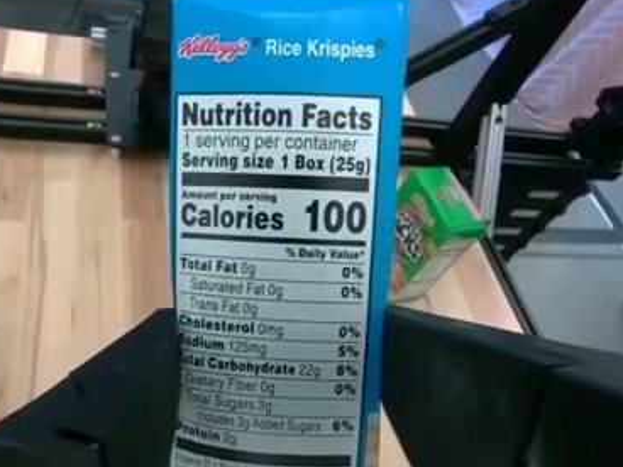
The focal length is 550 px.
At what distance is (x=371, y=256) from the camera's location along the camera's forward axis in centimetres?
9.8

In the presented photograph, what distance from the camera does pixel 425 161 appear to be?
72.1cm

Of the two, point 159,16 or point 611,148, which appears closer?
point 159,16

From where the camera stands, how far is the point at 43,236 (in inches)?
18.49

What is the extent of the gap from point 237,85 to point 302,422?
0.061 metres

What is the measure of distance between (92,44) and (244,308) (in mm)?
661

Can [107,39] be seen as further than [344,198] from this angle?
Yes

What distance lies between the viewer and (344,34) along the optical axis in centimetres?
9.1

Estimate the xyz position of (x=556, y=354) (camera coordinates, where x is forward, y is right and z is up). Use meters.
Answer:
(0.069, 0.028, -0.014)

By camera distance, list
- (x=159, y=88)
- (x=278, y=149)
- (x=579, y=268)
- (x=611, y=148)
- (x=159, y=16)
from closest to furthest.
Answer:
1. (x=278, y=149)
2. (x=159, y=16)
3. (x=159, y=88)
4. (x=611, y=148)
5. (x=579, y=268)

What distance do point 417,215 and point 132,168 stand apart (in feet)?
0.947

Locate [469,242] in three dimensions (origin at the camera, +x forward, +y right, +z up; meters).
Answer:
(0.505, 0.135, -0.008)

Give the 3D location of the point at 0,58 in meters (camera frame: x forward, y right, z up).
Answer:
(0.581, -0.356, 0.202)

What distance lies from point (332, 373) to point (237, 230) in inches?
1.19

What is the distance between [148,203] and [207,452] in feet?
1.523

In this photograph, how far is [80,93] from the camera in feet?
1.851

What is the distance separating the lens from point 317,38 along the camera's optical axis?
0.091m

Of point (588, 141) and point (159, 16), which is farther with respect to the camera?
point (588, 141)

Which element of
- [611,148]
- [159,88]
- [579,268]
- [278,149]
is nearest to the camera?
[278,149]

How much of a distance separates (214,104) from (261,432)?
0.060 meters

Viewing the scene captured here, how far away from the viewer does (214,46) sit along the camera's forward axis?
9.2 cm

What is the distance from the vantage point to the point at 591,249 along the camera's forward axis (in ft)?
7.250

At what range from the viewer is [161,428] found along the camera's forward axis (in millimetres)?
82
